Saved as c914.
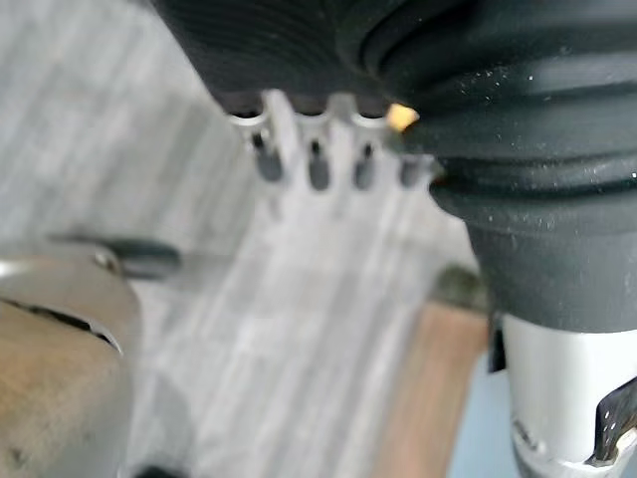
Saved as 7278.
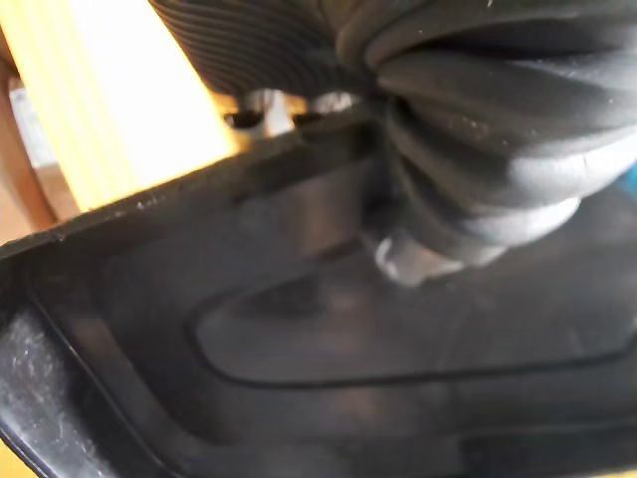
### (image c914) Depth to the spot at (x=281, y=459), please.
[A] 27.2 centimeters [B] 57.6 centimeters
B

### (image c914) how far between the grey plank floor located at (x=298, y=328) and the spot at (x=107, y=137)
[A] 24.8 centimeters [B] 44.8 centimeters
B

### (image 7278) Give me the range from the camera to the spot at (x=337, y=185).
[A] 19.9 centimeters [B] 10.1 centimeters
B

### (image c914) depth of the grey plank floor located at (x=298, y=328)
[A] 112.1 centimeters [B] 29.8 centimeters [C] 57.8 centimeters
C

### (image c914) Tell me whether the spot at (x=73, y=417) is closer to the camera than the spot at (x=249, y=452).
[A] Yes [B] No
A

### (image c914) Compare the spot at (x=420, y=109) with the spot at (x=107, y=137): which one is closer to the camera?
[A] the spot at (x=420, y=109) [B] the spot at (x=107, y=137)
A

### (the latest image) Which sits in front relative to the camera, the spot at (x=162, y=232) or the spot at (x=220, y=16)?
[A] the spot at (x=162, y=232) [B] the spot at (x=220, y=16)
B

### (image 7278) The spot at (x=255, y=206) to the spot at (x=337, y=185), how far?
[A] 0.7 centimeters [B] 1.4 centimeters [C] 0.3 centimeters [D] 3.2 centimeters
D

